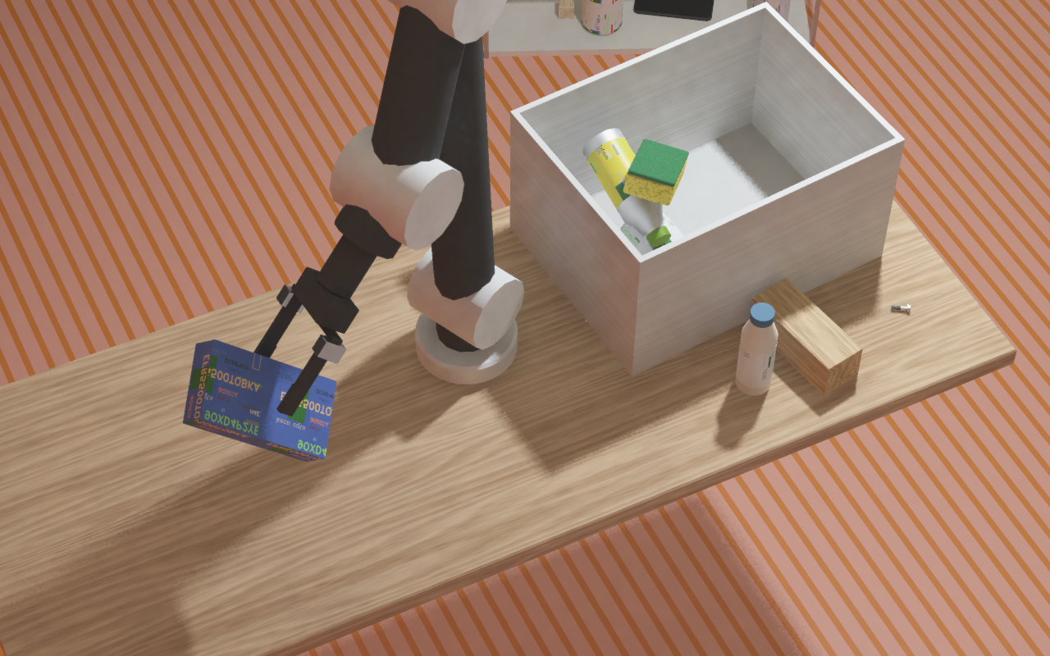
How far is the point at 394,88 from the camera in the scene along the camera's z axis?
2.39 m

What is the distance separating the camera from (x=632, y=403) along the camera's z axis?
2.83 m

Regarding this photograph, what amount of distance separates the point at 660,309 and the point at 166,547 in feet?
2.20

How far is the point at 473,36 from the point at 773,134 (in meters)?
0.82

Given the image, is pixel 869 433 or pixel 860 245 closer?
pixel 860 245

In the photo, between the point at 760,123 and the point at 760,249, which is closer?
the point at 760,249

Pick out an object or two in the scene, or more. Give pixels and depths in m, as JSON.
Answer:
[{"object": "box", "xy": [253, 399], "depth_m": 2.495}, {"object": "bottle", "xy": [757, 351], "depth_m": 2.768}]

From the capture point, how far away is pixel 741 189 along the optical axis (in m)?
3.06

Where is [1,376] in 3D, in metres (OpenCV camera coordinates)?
(-0.926, 0.086, 3.955)

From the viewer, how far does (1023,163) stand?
14.133ft

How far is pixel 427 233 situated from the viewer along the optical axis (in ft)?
8.02

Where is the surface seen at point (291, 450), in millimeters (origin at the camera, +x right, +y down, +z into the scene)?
(-264, 139, 2534)

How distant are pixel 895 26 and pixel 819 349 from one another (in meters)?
1.89

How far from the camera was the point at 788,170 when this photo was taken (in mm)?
3084

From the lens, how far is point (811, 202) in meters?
2.80

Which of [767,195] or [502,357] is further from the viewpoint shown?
[767,195]

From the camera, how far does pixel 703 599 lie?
3668 millimetres

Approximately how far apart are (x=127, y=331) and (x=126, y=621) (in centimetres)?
146.9
